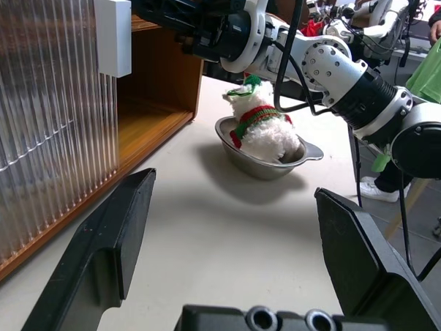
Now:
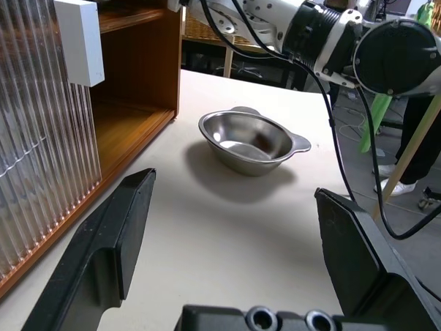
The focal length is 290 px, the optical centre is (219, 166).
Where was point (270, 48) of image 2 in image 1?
moved
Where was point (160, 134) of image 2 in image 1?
[177, 133]
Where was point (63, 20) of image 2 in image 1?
[100, 14]
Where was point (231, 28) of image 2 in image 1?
moved
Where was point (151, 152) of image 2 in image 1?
[167, 149]
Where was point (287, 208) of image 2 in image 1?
[295, 213]
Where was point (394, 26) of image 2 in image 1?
moved
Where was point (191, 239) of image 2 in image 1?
[198, 233]
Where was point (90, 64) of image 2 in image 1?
[119, 57]
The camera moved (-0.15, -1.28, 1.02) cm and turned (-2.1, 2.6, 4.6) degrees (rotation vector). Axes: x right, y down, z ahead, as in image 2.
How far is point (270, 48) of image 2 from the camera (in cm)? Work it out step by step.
Match in image 1: it moved, so can't triangulate
Depth ≈ 32.2 cm
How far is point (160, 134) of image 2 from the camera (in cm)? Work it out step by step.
Match in image 1: (177, 133)
Lens distortion: small
Corrected for the turn = (177, 133) rotated by (2.1, -2.6, -4.6) degrees = (160, 126)
Shift in y = 126 - 134 = -8 px, too small to triangulate
Depth ≈ 44.6 cm
